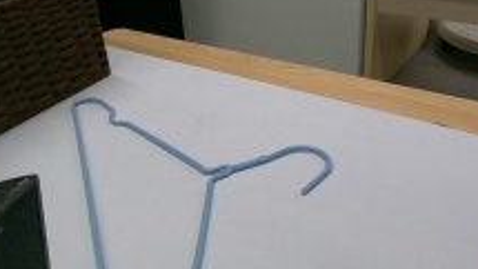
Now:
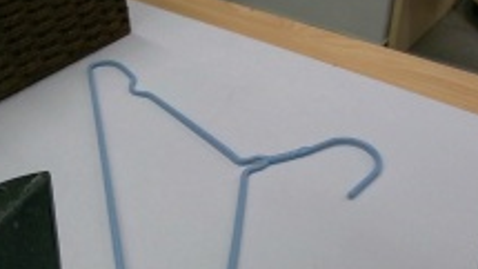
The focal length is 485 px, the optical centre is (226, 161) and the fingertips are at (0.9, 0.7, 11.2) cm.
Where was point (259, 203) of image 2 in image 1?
[223, 204]
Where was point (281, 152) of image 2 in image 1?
[242, 161]
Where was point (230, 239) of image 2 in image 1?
[198, 234]
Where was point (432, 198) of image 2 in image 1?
[376, 190]
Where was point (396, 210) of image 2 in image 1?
[344, 201]
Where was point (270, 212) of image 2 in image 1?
[233, 210]
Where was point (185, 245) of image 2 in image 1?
[158, 242]
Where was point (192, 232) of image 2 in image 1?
[164, 231]
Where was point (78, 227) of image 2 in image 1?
[63, 235]
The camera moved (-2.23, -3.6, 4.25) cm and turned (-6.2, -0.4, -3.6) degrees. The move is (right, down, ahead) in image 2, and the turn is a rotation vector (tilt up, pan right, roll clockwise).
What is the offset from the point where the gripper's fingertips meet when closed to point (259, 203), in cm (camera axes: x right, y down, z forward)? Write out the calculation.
Same point in image 1: (223, 204)
Lens distortion: small
Corrected for the turn = (223, 204) rotated by (6.2, 0.4, 3.6) degrees = (225, 151)
Shift in y = 151 − 203 = -52 px
Pixels from centre = 151 − 161 = -10 px
Depth = (focal length × move down − pixels from centre × move ahead) / shift = (485 × (-3.6) − (-10) × 4.25) / (-52) = (-1746 − (-42.5)) / (-52) = -1703.5 / (-52) = 32.8 cm
Right of the camera = (x − centre x) × depth / focal length = (259 − 226) × 32.8 / 485 = 2.2 cm
Down from the camera = (y − centre y) × depth / focal length = (203 − 161) × 32.8 / 485 = 2.8 cm
From the fingertips = (right, down, depth) − fingertips = (2.2, 2.8, 32.8) − (0.9, 0.7, 11.2) = (1.3, 2.1, 21.6) cm
Would the fingertips close on that exact spot? no
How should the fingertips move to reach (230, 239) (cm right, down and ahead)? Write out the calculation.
Same point in image 1: (198, 234)
Lens distortion: small
Corrected for the turn = (198, 234) rotated by (6.2, 0.4, 3.6) degrees = (199, 179)
Shift in y = 179 − 239 = -60 px
Pixels from centre = 179 − 161 = 18 px
Depth = (focal length × move down − pixels from centre × move ahead) / shift = (485 × (-3.6) − 18 × 4.25) / (-60) = (-1746 − 76.5) / (-60) = -1822.5 / (-60) = 30.4 cm
Right of the camera = (x − centre x) × depth / focal length = (230 − 226) × 30.4 / 485 = 0.3 cm
Down from the camera = (y − centre y) × depth / focal length = (239 − 161) × 30.4 / 485 = 4.9 cm
From the fingertips = (right, down, depth) − fingertips = (0.3, 4.9, 30.4) − (0.9, 0.7, 11.2) = (-0.6, 4.2, 19.2) cm
Would the fingertips close on that exact spot? no
